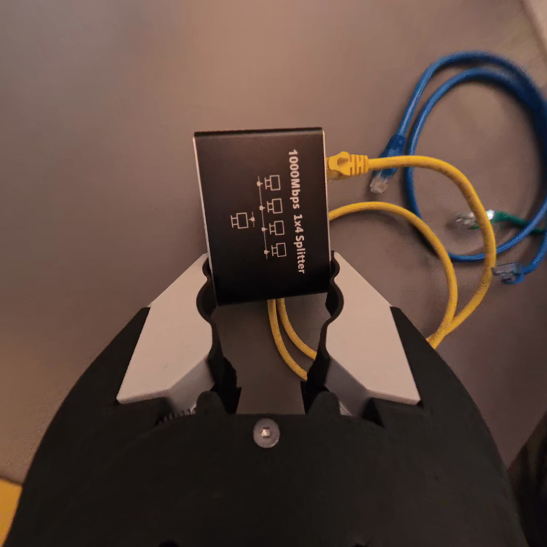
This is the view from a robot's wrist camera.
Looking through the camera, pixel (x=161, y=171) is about 145 mm away.
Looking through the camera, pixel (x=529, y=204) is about 216 mm away.
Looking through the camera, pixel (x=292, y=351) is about 178 mm away.
